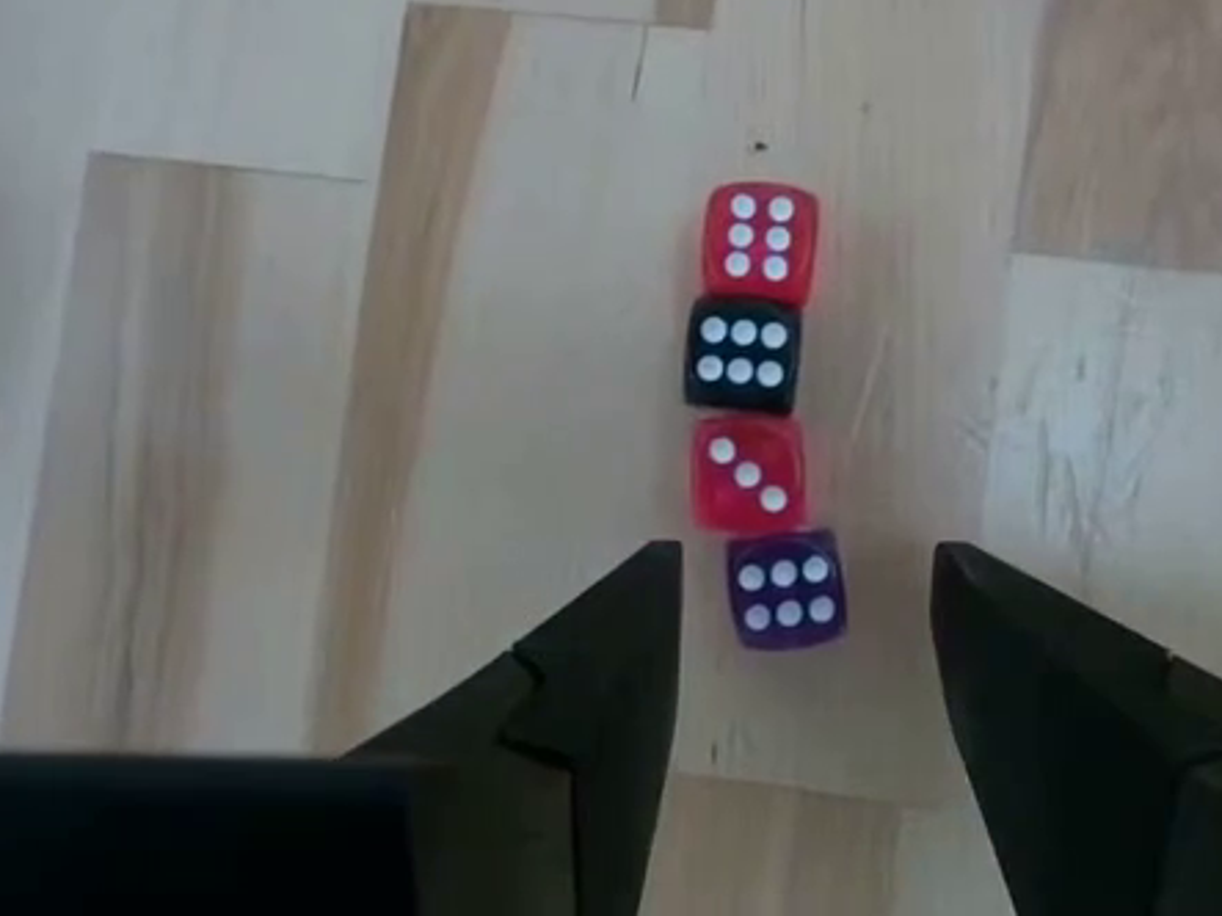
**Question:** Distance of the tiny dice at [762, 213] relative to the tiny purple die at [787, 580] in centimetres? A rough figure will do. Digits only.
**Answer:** 4

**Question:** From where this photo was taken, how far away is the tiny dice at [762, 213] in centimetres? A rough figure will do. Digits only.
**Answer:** 11

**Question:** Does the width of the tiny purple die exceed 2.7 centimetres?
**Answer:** No.

